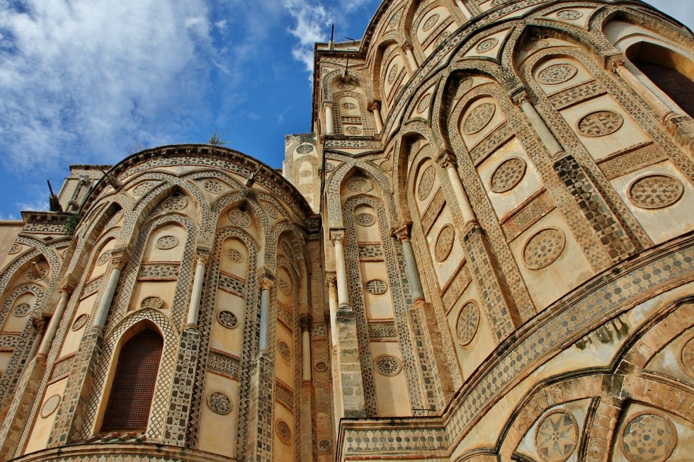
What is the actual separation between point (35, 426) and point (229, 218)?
5.18 metres

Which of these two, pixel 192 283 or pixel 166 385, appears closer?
pixel 166 385

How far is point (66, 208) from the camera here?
16.9 m

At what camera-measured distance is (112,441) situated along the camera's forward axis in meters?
7.68

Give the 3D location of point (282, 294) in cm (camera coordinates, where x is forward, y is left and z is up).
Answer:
(1179, 129, -128)

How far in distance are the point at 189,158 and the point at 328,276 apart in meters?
4.81

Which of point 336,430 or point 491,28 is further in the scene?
point 491,28

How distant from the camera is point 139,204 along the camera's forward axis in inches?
469

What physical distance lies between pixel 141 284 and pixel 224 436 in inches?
127

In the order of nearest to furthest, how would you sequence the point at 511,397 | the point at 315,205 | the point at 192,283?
1. the point at 511,397
2. the point at 192,283
3. the point at 315,205

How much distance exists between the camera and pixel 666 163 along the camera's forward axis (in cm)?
694

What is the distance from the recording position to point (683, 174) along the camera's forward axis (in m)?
6.69

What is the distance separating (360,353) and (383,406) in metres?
0.87

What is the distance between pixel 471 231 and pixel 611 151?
2038 millimetres

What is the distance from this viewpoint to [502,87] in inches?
376

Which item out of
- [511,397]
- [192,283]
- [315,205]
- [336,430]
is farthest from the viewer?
[315,205]

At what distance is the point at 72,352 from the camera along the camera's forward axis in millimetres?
9605

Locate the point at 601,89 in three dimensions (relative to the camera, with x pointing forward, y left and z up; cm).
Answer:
(848, -368, 205)

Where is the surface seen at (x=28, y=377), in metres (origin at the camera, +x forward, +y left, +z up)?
(9.68, 5.25, -2.42)

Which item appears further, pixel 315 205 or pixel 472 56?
pixel 315 205

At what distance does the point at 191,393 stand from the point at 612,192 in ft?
21.0

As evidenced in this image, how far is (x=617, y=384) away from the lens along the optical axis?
209 inches

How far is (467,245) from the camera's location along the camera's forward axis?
8.08 m
